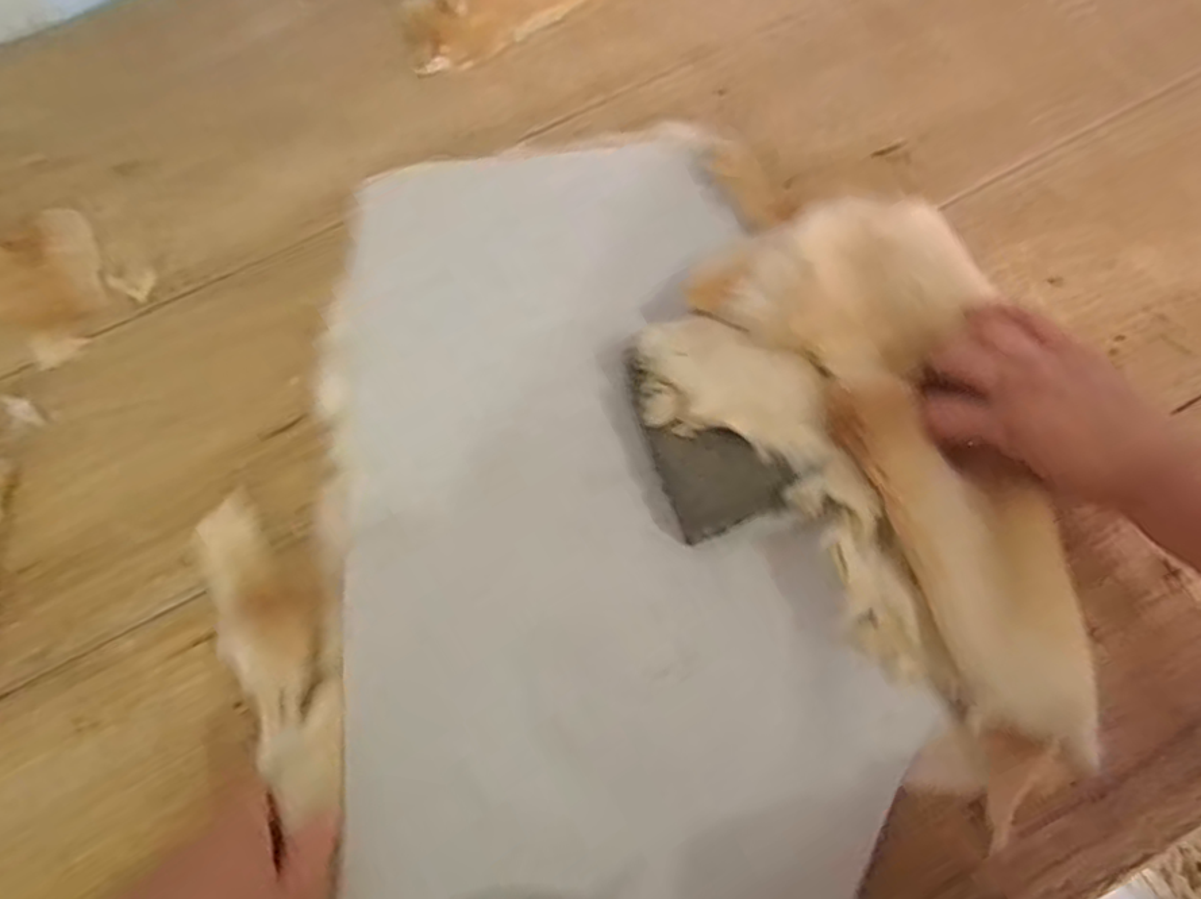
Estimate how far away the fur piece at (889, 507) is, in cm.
46.6
